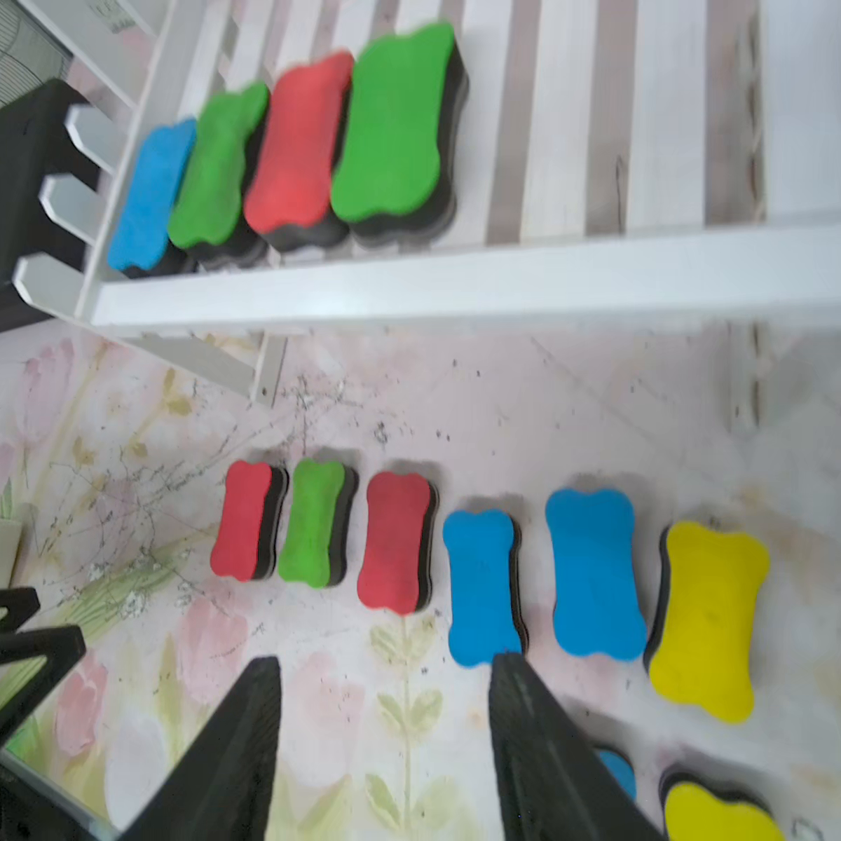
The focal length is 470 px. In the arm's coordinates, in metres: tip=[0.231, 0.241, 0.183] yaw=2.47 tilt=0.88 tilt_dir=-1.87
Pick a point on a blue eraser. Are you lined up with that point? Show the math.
Blue eraser: at (482, 586)
Spot straight below the gripper: (509, 627)
Offset right in the image ≈ -0.012 m
Offset up in the image ≈ 0.018 m
Image right, in the arm's axes = (cos(yaw), sin(yaw)) = (cos(2.47), sin(2.47)) = (-0.783, 0.622)
Image up, in the arm's axes = (-sin(yaw), cos(yaw)) = (-0.622, -0.783)
Move = offset right * image right + offset up * image up = -0.012 * (-0.783, 0.622) + 0.018 * (-0.622, -0.783) = (-0.002, -0.022) m
Target = tip + move = (0.231, 0.241) + (-0.002, -0.022) = (0.229, 0.219) m
Length of the move = sqrt((-0.002)^2 + (-0.022)^2) = 0.022 m
Lined up (within 0.02 m)? 0.022 >= 0.02, so no
